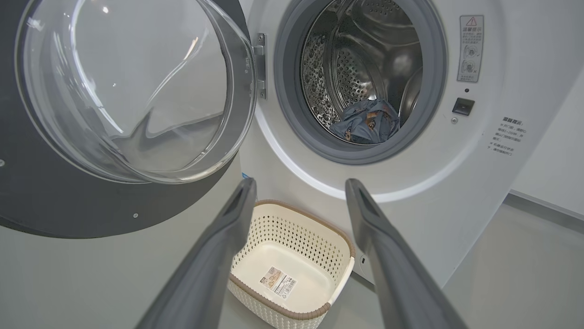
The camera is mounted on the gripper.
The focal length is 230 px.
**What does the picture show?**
A gripper in front of an open front-loading washing machine with a cream basket on the floor below it.

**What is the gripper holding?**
The gripper isn't holding anything.

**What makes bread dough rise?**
Yeast

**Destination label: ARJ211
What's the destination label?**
The destination label is ARJ211.

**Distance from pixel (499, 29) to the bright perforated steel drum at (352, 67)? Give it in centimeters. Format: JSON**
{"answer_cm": 61.3}

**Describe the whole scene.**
A white front-loading washing machine stands with its round door swung open to the left, and a crumpled bluish cloth lies in its metal drum. A cream plastic basket with a brown rim sits on the pale floor below. Two grey gripper fingers reach in from the bottom of the view.

